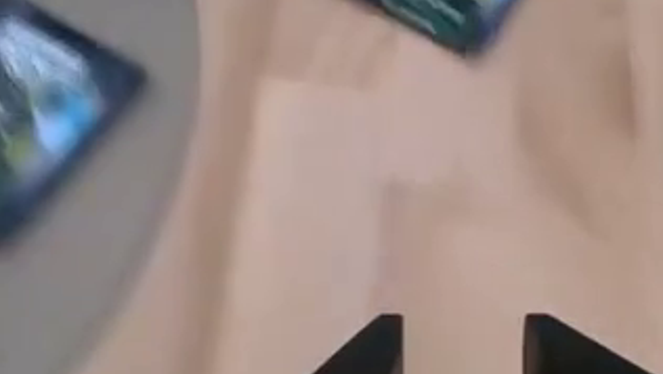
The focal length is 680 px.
Pixel (645, 129) has a depth from the camera of 245 millimetres.
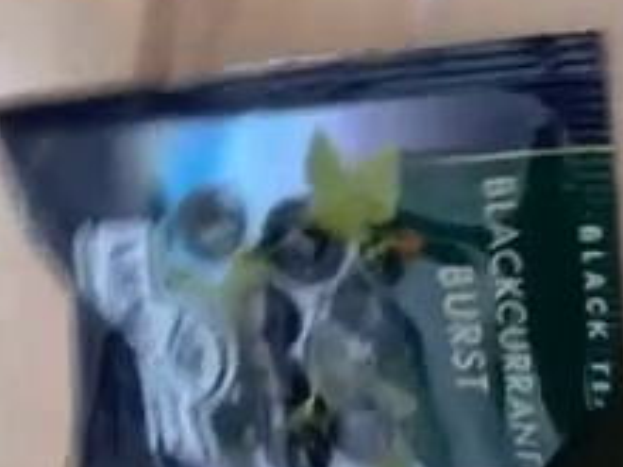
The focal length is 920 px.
Pixel (536, 21) has a depth from the camera of 98 millimetres.
